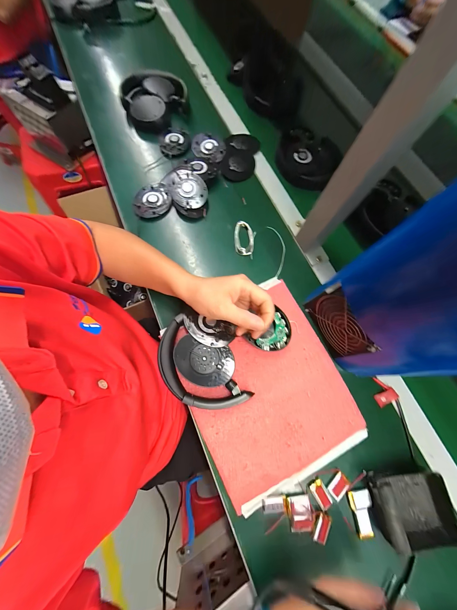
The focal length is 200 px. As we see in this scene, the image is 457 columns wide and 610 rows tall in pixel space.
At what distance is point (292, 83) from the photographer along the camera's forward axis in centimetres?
63.2

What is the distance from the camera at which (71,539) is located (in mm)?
176

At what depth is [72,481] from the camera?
186 mm

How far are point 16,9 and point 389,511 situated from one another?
4.666ft

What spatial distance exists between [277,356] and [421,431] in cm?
24.1

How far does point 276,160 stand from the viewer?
0.464m

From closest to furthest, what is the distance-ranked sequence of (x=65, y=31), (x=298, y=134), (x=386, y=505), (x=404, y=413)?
1. (x=386, y=505)
2. (x=404, y=413)
3. (x=298, y=134)
4. (x=65, y=31)

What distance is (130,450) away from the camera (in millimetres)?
261

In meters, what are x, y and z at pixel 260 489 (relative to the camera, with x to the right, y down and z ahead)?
(0.043, 0.250, 0.277)

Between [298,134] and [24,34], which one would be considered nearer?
[298,134]

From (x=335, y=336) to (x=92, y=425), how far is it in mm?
340

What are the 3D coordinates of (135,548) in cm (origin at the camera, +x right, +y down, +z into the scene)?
(-23.5, 61.2, 51.4)

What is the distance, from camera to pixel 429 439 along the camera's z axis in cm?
30.5

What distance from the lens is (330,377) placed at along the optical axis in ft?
1.071

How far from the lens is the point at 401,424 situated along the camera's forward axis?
0.319m

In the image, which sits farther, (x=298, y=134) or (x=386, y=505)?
(x=298, y=134)

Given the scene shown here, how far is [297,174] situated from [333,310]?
325mm

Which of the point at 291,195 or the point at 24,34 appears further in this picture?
the point at 24,34

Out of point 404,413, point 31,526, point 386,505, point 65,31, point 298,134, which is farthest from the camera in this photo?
point 65,31

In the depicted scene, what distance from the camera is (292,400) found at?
314mm

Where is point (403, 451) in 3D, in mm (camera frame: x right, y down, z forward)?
(267, 222, 311)

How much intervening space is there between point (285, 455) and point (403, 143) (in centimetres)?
40.7

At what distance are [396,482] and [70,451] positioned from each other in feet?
1.405
